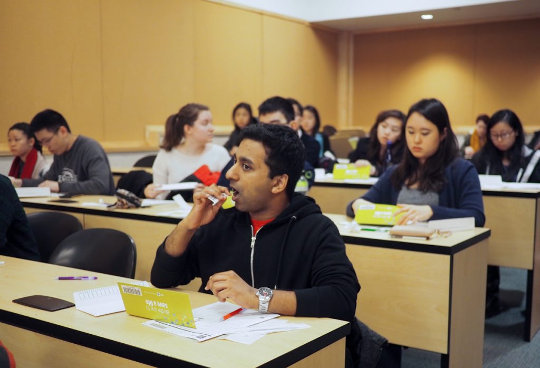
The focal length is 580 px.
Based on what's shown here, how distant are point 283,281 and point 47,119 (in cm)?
306

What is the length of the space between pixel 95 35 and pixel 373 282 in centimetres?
523

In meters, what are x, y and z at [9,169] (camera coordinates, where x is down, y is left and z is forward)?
(-0.14, 2.56, 5.73)

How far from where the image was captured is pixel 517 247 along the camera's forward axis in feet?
12.2

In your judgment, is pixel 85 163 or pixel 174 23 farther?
pixel 174 23

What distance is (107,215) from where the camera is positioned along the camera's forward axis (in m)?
3.41

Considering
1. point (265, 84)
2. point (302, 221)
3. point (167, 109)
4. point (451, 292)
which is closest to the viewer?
point (302, 221)

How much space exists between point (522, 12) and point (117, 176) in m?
7.11

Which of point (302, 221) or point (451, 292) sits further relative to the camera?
point (451, 292)

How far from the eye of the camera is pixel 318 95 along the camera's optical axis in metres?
10.7

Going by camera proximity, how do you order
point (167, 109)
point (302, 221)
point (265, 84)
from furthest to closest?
point (265, 84), point (167, 109), point (302, 221)

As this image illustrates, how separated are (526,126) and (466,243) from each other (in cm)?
823

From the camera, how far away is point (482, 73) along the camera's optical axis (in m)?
10.3

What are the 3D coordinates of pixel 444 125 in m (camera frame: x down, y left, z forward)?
(-0.30, -0.90, 3.01)

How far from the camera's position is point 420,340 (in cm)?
252

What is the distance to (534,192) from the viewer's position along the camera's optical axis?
11.9ft

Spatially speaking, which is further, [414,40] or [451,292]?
[414,40]

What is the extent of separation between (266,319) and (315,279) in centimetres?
25

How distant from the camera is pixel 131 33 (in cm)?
713

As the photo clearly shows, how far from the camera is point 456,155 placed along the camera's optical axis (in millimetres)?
3035

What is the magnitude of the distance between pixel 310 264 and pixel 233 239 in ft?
0.90

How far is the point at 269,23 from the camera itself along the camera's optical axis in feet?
30.5

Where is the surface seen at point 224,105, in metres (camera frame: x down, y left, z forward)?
(-1.16, 0.67, 8.60)
